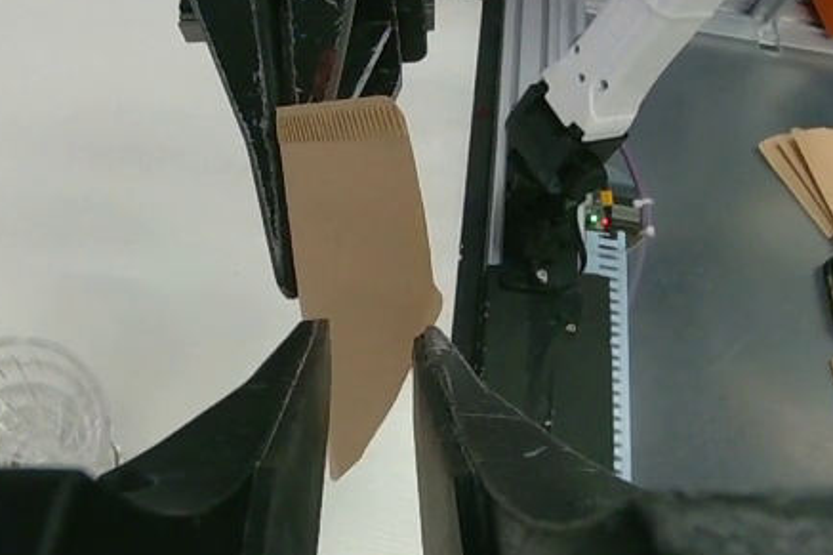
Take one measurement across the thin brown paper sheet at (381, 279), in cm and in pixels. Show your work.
True span ≈ 2.9 cm
Endpoints: (300, 294), (432, 270)
Apparent span = sqrt((432 - 300)^2 + (294 - 270)^2) = 134 px
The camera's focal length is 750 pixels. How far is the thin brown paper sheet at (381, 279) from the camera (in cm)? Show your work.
Distance from the camera = focal length * true span / apparent span = 750 * 2.9 / 134 = 16.2 cm
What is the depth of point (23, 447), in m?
0.426
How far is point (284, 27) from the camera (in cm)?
17.7
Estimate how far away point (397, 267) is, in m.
0.157
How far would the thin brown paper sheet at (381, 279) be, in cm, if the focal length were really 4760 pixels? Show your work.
Distance from the camera = focal length * true span / apparent span = 4760 * 2.9 / 134 = 103.0 cm
